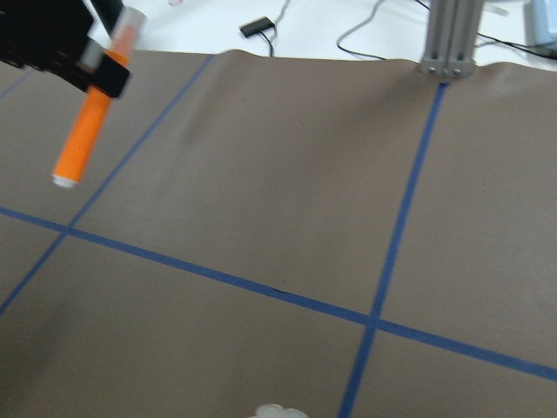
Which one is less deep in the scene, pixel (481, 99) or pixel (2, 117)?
pixel (481, 99)

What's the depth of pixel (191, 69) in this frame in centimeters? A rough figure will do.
70 cm

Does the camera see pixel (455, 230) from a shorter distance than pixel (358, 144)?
yep

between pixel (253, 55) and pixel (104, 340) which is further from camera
pixel (253, 55)

